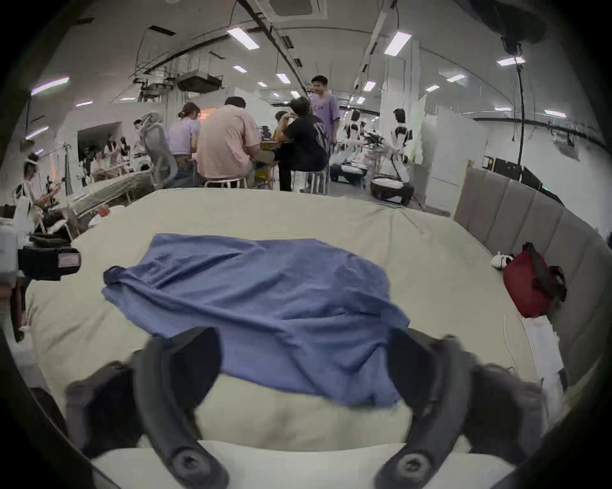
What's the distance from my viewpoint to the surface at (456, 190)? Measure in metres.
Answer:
2.270
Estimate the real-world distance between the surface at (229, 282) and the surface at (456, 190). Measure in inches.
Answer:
135.9
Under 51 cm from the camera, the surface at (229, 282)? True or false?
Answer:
true
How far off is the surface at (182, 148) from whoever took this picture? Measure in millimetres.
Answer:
1320
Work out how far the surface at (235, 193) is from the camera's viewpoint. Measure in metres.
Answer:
0.877
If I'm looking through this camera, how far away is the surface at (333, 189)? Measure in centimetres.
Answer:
300.4
